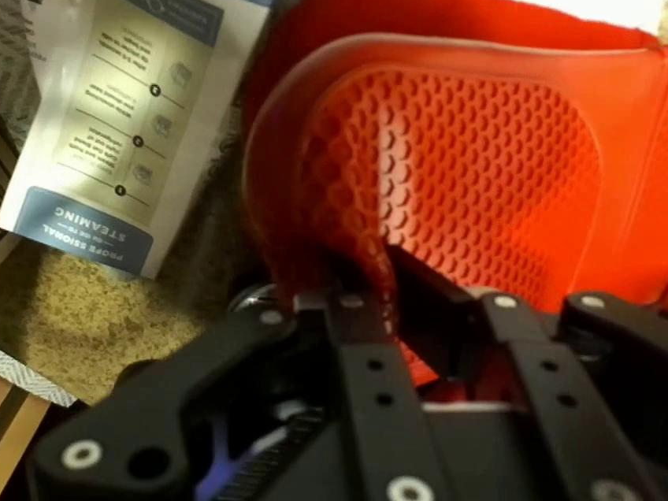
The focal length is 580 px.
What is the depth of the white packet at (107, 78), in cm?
26.6
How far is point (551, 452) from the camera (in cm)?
7.6
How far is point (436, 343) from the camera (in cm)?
12.7
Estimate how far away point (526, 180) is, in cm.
18.3
